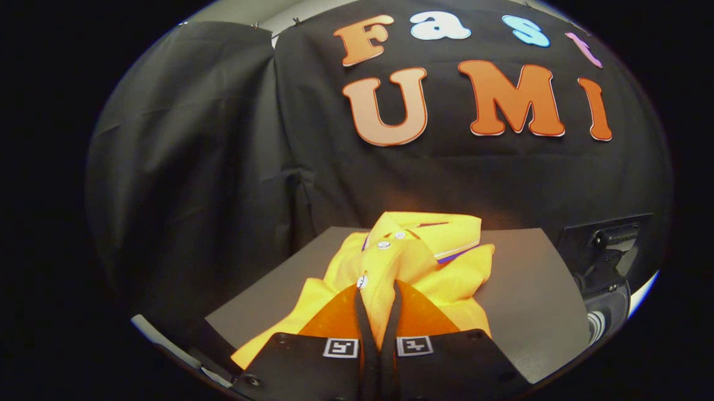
* **direct distance pixel (384, 198)–pixel (257, 269) (metres):** 0.61
* **camera-nearest of pixel (319, 164) and pixel (534, 108):** pixel (534, 108)
* **pixel (511, 109) distance from viewpoint (metres):** 0.44
* **shallower of pixel (228, 251) and pixel (384, 198):** pixel (228, 251)
* **depth at pixel (382, 129) (metres):** 0.68
* **Euclidean pixel (382, 129)–pixel (511, 109) (metres):** 0.48
* **pixel (257, 269) range from camera (metres):** 0.67
